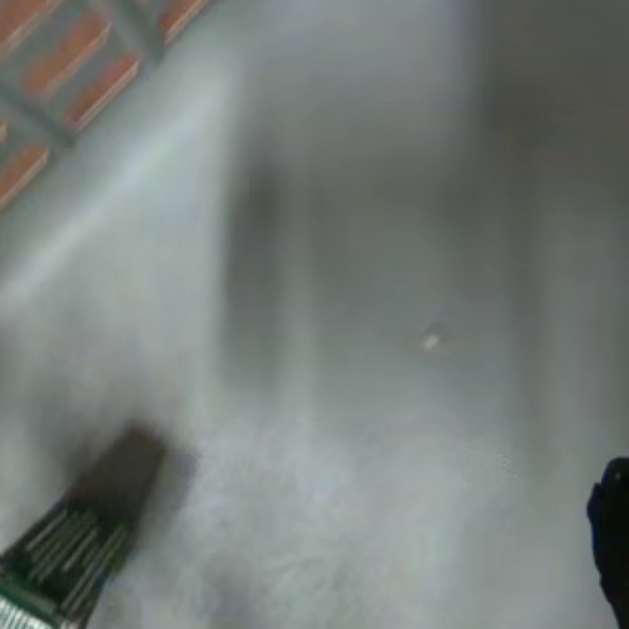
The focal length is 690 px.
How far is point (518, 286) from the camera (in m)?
0.20
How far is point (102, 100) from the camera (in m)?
0.20
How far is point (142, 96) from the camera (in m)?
0.21
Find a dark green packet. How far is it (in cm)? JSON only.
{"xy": [30, 596], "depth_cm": 14.5}
